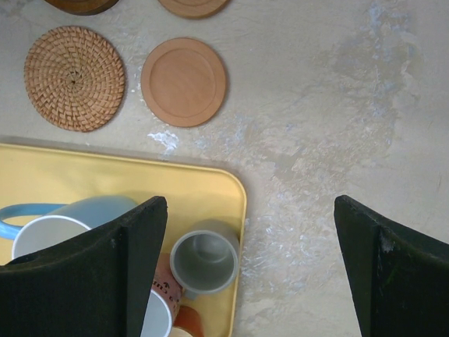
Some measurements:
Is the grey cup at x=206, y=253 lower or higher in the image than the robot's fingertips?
The grey cup at x=206, y=253 is lower in the image.

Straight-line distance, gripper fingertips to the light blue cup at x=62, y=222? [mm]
That's about 190 millimeters.

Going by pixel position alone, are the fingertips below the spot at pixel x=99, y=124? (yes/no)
Yes.

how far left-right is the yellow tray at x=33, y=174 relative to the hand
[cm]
Around 24.5 centimeters to the left.

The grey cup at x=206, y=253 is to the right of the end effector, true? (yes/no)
no

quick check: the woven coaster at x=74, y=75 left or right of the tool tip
Hmm, left.

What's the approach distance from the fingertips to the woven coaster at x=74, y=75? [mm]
195 millimeters from the fingertips.

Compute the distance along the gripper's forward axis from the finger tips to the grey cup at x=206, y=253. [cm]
Something like 5.9 centimeters.

